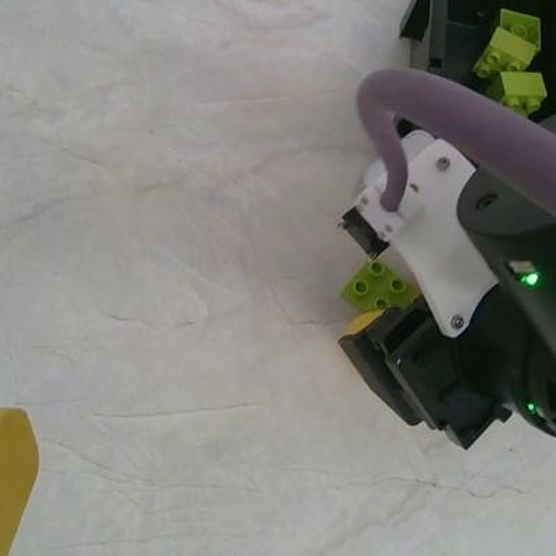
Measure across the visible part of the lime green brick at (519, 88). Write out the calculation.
Real size ≈ 3.5 cm
Edge pixels: (497, 76), (542, 100)
Size in the image = √((542 - 497)² + (100 - 76)²) = 51 px
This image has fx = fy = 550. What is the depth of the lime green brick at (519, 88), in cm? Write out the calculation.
Depth = focal length · real size / size in the image = 550 · 3.5 / 51 = 37.7 cm
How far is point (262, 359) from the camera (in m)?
0.316
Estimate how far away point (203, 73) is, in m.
0.382
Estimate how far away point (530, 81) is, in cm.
37.8
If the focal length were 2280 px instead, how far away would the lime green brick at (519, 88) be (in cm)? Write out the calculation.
Depth = focal length · real size / size in the image = 2280 · 3.5 / 51 = 156.5 cm
